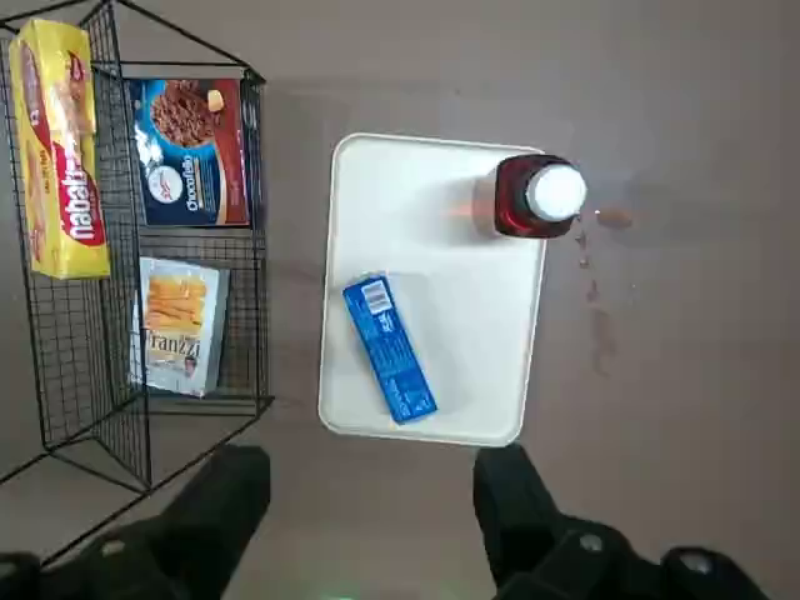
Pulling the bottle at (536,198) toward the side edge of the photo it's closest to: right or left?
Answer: Right.
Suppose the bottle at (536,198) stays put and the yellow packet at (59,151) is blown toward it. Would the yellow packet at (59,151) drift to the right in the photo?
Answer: Yes.
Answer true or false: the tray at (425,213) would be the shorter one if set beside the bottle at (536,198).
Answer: False.
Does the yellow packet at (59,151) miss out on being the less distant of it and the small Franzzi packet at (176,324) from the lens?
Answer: No.
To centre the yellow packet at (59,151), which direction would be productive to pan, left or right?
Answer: Left.
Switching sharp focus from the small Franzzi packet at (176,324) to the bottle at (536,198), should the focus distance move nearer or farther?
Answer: Nearer.
